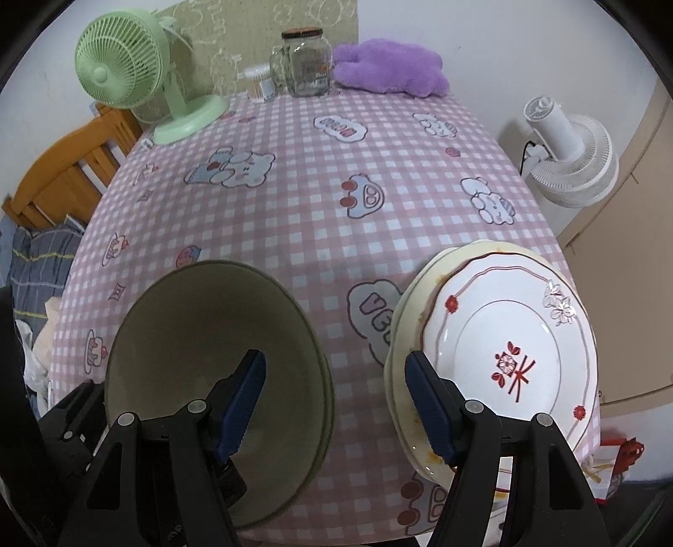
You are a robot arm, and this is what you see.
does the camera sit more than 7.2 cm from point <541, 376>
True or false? true
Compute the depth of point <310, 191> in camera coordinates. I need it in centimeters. 27.0 cm
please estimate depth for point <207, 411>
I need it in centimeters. 7.1 cm
